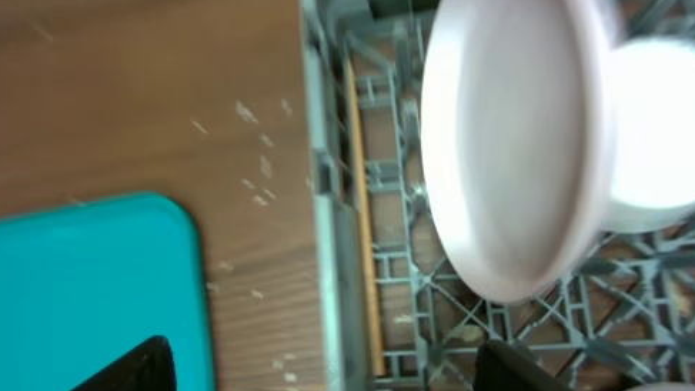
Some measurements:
In this image, how far are the gripper's fingertips from the grey dish rack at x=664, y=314 in mm? 310 millimeters.
